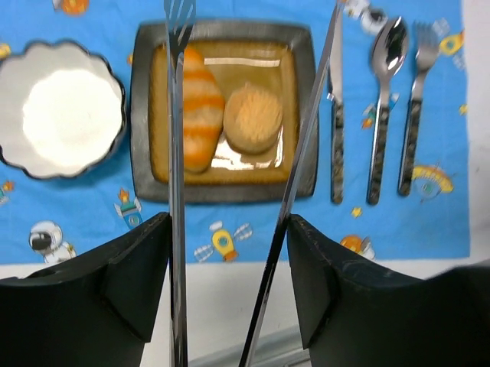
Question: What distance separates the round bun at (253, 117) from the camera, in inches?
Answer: 12 inches

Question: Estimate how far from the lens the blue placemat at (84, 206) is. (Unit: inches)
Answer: 13 inches

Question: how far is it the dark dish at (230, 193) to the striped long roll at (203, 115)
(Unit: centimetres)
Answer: 9 centimetres

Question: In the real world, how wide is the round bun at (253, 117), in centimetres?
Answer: 6 centimetres

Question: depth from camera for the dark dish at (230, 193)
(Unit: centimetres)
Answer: 32 centimetres

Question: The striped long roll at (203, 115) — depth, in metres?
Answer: 0.30 metres

